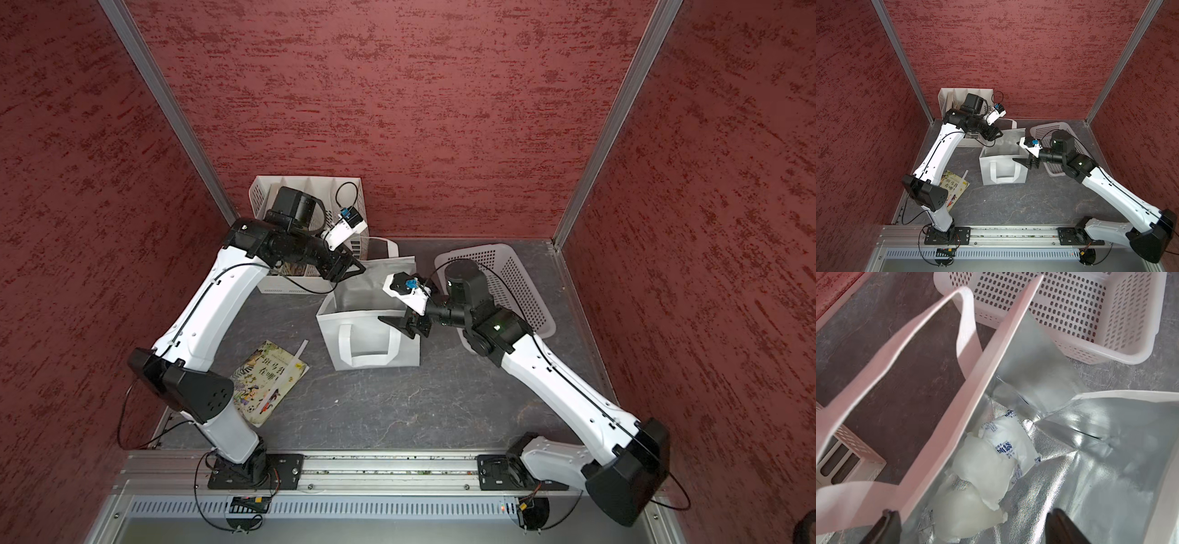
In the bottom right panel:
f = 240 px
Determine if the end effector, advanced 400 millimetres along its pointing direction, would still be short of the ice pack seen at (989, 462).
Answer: no
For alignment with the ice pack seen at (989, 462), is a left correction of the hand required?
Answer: no
